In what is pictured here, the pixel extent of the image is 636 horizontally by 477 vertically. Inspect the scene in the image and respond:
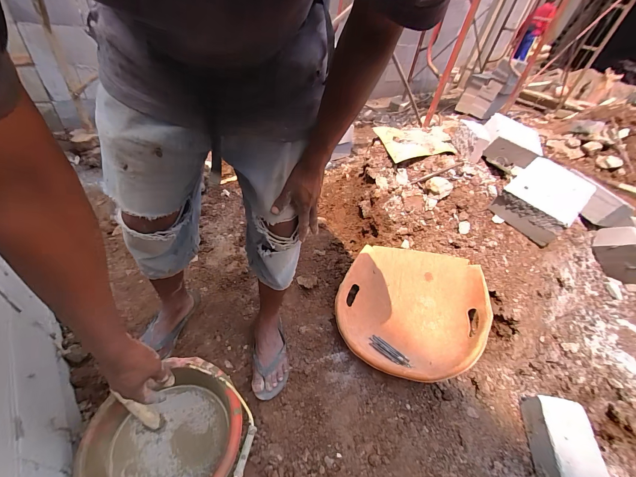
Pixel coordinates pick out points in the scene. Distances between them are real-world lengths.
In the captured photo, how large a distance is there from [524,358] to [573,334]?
0.19 meters

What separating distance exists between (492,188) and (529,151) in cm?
24.9

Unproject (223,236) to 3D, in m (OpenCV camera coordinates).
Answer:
(-0.403, -0.009, 1.182)

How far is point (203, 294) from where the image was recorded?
0.98m

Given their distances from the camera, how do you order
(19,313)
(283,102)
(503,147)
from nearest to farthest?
1. (283,102)
2. (19,313)
3. (503,147)

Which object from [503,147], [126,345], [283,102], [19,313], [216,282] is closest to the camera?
[126,345]

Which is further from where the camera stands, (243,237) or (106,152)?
(243,237)

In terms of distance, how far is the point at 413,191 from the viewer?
1.07 metres

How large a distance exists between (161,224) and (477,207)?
1.02m

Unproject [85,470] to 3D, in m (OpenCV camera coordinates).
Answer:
(-0.429, 0.427, 0.513)

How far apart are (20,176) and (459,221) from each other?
1082 millimetres

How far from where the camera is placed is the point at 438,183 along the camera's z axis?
105.6 cm

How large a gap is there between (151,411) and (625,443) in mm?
1181

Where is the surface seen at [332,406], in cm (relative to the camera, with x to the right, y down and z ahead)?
(4.0, 47.4, 78.6)

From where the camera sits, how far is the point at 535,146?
114.2 cm

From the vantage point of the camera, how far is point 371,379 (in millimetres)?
839

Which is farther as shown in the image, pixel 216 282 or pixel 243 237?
pixel 243 237

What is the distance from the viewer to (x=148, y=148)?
0.46m

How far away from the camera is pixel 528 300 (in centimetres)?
86.2

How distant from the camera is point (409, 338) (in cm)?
89.5

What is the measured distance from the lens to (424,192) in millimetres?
1078

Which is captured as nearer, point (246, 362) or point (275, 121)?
point (275, 121)

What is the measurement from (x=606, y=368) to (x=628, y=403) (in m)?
0.09
